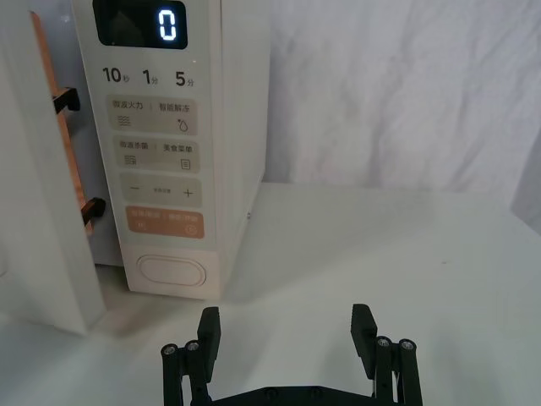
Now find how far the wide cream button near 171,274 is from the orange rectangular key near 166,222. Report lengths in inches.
2.0 inches

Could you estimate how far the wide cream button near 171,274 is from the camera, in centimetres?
26.9 centimetres

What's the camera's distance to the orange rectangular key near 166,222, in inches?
9.6 inches

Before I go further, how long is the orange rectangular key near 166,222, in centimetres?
5.8 centimetres

